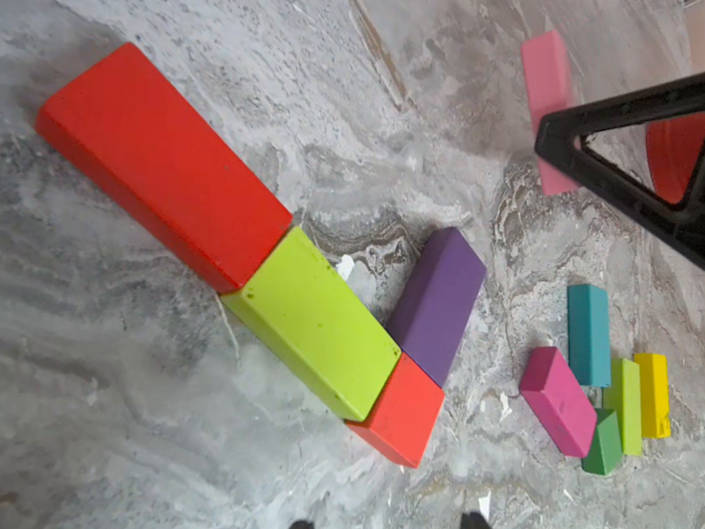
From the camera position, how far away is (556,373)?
0.228 meters

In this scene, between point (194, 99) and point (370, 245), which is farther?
point (370, 245)

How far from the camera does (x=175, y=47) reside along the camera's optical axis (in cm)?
14.2

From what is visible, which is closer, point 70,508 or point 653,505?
point 70,508

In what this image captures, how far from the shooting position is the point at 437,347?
0.574 feet

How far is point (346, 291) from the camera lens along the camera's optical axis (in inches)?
5.92

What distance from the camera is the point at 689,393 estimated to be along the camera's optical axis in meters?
0.408

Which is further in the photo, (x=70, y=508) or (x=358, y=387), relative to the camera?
(x=358, y=387)

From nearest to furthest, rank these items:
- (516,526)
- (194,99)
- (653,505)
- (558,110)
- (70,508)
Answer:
(70,508) → (194,99) → (558,110) → (516,526) → (653,505)

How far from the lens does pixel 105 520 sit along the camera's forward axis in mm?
114

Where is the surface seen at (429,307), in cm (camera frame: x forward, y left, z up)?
(17.6, -3.2, -1.7)

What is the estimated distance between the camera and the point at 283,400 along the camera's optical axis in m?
0.148

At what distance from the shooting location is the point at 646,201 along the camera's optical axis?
0.155m

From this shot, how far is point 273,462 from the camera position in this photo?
142 millimetres

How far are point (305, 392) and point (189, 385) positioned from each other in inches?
1.54

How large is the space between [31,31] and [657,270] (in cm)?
45.9

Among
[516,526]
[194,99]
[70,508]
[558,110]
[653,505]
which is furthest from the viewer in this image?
[653,505]

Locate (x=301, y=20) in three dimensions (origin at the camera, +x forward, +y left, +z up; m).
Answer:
(0.172, 0.018, 0.086)

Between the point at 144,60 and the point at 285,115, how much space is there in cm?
5.2

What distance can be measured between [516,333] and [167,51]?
0.198m

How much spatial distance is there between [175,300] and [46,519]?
5.6 cm

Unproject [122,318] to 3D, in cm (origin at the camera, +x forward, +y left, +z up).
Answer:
(12.3, 6.1, -1.4)

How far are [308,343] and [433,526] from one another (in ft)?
0.336
